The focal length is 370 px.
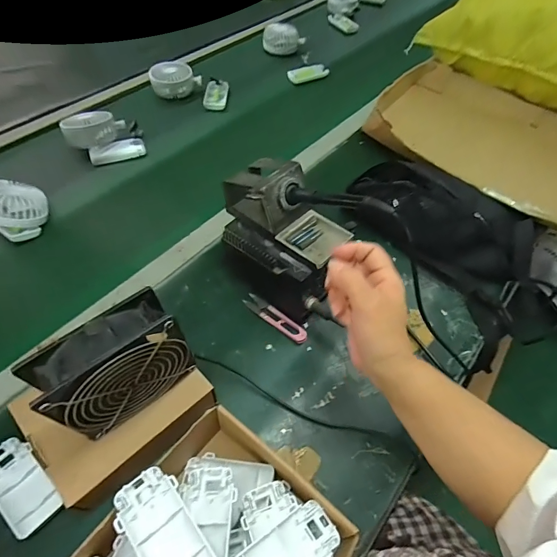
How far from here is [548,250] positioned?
51.19 inches

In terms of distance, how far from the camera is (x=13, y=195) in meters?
0.543

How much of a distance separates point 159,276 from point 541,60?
32.44 inches

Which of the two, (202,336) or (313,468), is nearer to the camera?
(313,468)

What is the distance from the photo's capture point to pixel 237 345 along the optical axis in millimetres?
486

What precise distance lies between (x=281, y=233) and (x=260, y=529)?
1.020ft

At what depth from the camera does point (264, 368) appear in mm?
475

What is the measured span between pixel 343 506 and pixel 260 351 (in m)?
0.199

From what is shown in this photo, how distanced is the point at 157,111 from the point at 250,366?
591mm

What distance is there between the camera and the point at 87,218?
0.627m

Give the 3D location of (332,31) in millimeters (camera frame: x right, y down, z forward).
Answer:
(149, -677, 1054)

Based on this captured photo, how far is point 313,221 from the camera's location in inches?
19.02

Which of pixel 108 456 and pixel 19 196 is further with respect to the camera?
pixel 19 196

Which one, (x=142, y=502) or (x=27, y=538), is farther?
(x=27, y=538)

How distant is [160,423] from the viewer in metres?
0.379

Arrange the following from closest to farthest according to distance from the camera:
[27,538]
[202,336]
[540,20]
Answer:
[27,538] < [202,336] < [540,20]

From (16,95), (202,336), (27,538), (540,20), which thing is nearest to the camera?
(27,538)

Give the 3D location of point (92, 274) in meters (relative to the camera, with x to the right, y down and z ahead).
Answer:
(-0.304, -0.005, 0.622)

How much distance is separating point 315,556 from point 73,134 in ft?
2.383

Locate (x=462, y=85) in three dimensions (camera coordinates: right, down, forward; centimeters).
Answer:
(41.1, -42.9, 84.4)

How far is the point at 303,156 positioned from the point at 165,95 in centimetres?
32.0

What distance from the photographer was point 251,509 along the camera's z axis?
33.9cm

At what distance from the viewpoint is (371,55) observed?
860mm
